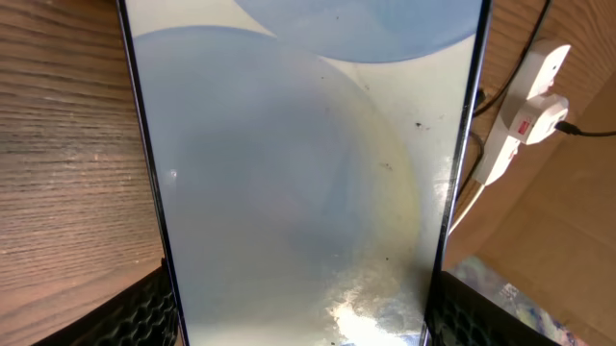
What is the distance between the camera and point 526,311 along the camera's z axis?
802 mm

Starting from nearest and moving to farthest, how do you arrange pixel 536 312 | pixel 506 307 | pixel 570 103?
1. pixel 570 103
2. pixel 536 312
3. pixel 506 307

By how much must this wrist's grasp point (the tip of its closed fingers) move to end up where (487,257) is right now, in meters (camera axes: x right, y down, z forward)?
(0.498, 0.198, 0.768)

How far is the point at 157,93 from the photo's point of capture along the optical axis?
0.067 m

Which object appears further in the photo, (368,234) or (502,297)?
(502,297)

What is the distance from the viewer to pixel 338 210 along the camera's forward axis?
3.06 inches

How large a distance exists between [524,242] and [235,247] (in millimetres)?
926

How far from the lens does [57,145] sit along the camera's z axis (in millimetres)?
135

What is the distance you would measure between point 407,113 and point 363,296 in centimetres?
5.1

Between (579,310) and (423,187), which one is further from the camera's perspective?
(579,310)

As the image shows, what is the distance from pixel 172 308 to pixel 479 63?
98mm

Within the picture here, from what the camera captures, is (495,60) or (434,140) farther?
(495,60)

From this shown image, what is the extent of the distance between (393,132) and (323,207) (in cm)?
2.4

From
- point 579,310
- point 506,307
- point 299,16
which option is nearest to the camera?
point 299,16

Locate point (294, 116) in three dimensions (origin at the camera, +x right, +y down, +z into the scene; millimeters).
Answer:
(-3, -13, 70)

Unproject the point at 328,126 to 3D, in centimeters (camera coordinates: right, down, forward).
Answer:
(0.4, -1.1, 7.1)

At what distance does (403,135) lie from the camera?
0.072 metres

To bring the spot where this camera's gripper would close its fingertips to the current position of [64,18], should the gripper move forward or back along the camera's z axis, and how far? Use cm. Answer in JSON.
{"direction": "forward", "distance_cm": 1.9}

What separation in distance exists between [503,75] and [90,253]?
1.356 feet

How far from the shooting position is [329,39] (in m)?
0.064

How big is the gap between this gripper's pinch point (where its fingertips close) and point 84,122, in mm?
120

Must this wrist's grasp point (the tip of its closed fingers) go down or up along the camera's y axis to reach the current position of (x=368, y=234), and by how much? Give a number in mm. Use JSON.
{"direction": "up", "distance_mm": 18}

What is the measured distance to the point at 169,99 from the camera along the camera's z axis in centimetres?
6.8

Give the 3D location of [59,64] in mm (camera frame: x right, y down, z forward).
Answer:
(-97, -43, 121)

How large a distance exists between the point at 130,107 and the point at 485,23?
143 millimetres

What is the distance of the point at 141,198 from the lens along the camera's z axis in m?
0.173

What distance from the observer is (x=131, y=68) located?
0.216ft
